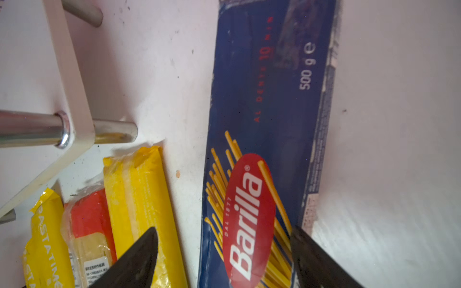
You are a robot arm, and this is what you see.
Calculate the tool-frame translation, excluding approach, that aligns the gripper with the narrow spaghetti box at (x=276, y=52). 3.3 cm right and 8.9 cm up
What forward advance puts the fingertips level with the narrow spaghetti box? about 4.0 cm
